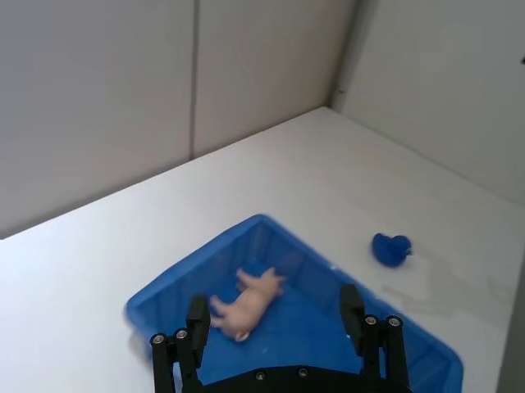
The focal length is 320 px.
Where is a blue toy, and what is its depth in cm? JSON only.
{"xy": [390, 249], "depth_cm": 42.6}
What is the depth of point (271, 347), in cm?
32.2
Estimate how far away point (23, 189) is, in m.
0.35
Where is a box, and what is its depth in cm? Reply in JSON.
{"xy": [287, 254], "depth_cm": 35.7}
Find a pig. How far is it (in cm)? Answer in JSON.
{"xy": [245, 303], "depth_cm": 32.0}
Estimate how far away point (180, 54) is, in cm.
42.0
